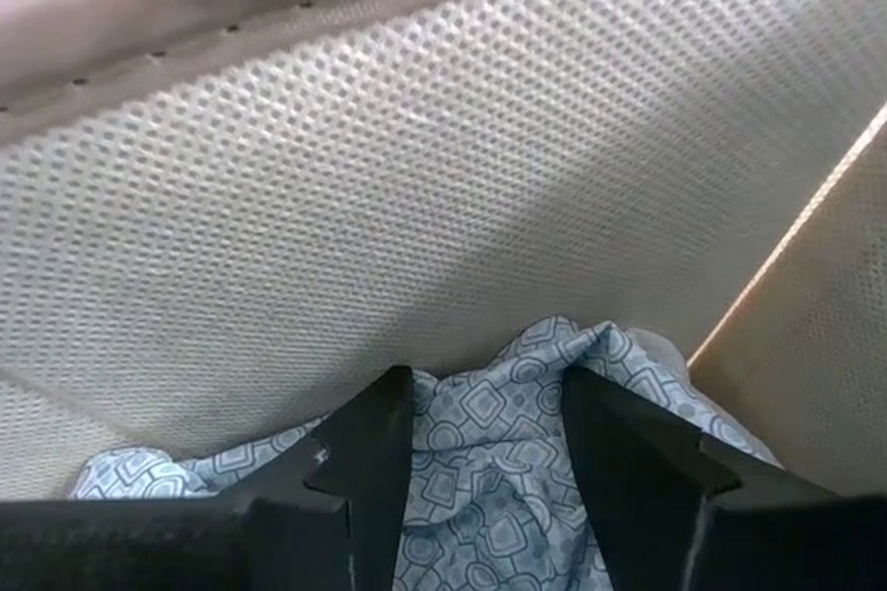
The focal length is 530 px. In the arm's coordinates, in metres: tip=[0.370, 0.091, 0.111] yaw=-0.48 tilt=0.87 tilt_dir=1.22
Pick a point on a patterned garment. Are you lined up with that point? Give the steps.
Patterned garment: pixel (496, 531)
Spot straight below the gripper: (491, 387)
Gap right in the picture ≈ -0.002 m
Gap up in the picture ≈ -0.027 m
Picture right, in the arm's axes = (cos(yaw), sin(yaw)) = (cos(-0.48), sin(-0.48)) = (0.887, -0.462)
Picture up, in the arm's axes = (-sin(yaw), cos(yaw)) = (0.462, 0.887)
Move = gap right · picture right + gap up · picture up = -0.002 · (0.887, -0.462) + (-0.027) · (0.462, 0.887) = (-0.014, -0.023) m
Target = tip + move = (0.370, 0.091) + (-0.014, -0.023) = (0.356, 0.068) m
Length of the move = √((-0.014)² + (-0.023)²) = 0.027 m
Lined up (within 0.02 m)? 0.027 ≥ 0.02, so no
